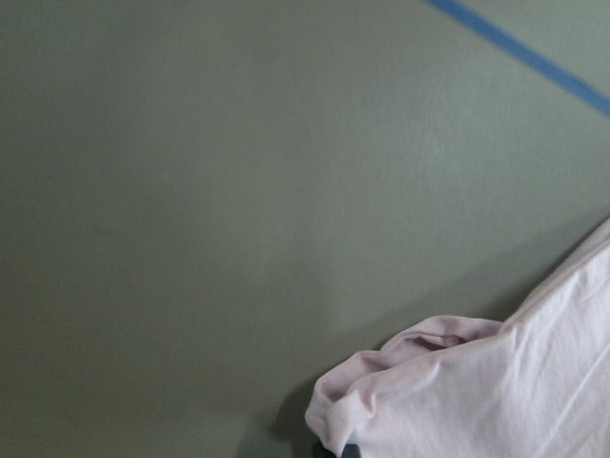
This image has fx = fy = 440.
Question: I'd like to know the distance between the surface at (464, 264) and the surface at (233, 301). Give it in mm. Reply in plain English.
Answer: Straight-line distance, the surface at (464, 264) to the surface at (233, 301): 105mm.

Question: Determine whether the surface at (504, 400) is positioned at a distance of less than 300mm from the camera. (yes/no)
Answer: yes

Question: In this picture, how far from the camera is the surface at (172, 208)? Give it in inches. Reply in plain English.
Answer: The distance from the camera to the surface at (172, 208) is 6.8in.

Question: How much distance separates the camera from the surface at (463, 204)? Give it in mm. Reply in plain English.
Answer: The distance from the camera to the surface at (463, 204) is 204mm.

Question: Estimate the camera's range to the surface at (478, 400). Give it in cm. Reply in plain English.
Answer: The distance between the lens and the surface at (478, 400) is 18.5cm.

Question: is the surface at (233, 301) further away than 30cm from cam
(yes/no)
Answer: no

